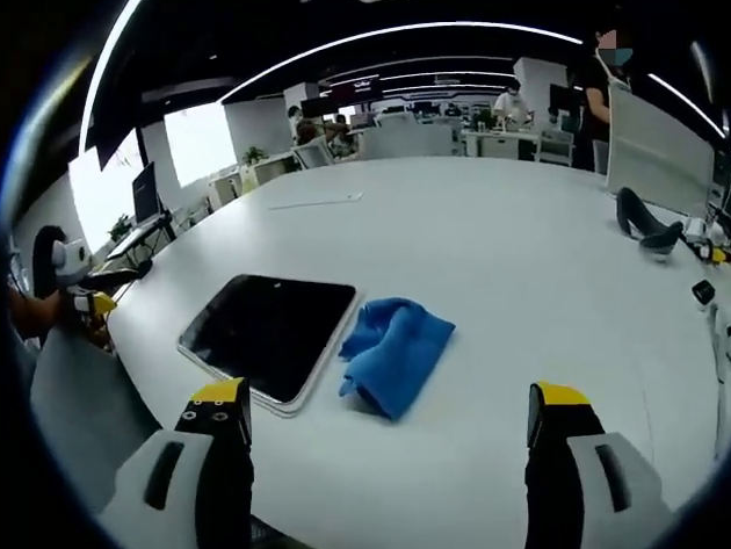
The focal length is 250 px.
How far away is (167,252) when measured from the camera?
0.625 metres

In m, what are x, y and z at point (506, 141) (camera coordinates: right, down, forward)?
(1.516, -1.465, 2.040)

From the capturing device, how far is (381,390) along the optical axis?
0.156m

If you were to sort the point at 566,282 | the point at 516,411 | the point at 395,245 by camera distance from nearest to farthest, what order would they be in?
the point at 516,411 < the point at 566,282 < the point at 395,245

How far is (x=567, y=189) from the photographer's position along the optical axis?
1.658 ft

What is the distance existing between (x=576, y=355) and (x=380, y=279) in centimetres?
24.0

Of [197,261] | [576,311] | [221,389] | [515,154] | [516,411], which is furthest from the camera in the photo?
[515,154]

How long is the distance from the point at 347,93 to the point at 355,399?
11.069 ft

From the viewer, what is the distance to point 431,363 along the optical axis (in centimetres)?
18.3

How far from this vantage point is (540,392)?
0.078 m

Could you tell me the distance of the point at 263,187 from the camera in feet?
3.488

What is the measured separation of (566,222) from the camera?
1.154ft

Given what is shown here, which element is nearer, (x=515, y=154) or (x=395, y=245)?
(x=395, y=245)

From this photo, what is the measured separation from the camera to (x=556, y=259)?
270mm

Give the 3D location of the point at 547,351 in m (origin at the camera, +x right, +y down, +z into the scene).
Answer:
(0.166, 0.070, 0.170)

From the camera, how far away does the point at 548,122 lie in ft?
6.899

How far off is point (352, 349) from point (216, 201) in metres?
5.064

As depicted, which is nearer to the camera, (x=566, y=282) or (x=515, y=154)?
(x=566, y=282)

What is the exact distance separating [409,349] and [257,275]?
0.887 ft

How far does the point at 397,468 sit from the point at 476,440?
59mm

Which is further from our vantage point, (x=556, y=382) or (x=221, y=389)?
(x=556, y=382)

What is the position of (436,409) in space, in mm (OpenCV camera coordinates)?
(53, 102, 159)

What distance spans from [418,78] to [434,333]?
5.903 metres
